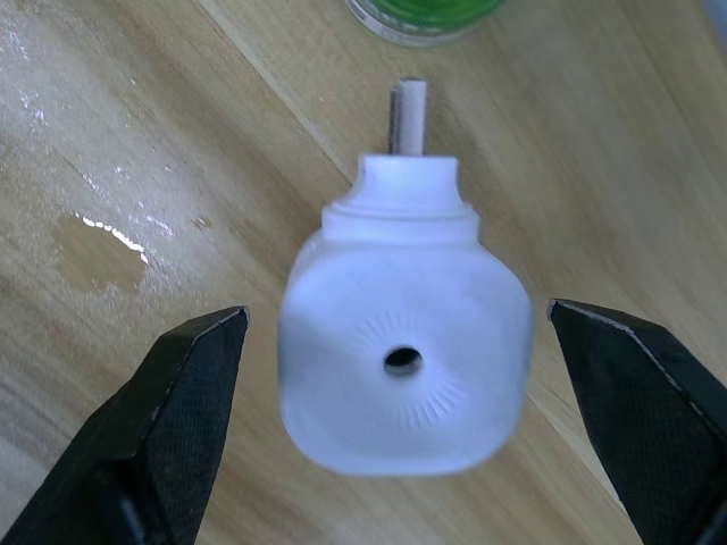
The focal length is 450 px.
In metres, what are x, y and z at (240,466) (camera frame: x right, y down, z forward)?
(-0.040, 0.062, 0.143)

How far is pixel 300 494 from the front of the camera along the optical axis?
0.485 feet

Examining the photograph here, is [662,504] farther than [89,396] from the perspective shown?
No

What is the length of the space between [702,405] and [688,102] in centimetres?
9.9

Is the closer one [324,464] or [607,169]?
[324,464]

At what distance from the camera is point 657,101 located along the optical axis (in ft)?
0.396

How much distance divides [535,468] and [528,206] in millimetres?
91

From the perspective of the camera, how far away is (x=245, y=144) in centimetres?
11.7

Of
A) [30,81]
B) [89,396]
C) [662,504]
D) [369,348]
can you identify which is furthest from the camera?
[89,396]

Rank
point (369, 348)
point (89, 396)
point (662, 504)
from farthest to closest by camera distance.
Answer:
point (89, 396) → point (369, 348) → point (662, 504)

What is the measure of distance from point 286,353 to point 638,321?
67 millimetres

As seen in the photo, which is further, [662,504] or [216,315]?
[216,315]

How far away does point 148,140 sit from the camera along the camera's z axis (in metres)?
0.115

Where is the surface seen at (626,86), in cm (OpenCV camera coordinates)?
(7.0, -5.0, 11.9)

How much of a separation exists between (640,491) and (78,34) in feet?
0.497

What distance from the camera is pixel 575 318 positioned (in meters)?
0.094

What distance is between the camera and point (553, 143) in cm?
12.2

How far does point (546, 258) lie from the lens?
0.132 m

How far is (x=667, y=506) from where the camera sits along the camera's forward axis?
0.216 feet

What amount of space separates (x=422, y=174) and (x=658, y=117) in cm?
8.1

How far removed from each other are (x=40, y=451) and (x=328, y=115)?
13.4cm

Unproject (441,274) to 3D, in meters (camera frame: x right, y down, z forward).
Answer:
(0.015, 0.000, 0.086)

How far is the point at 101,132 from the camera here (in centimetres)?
11.3
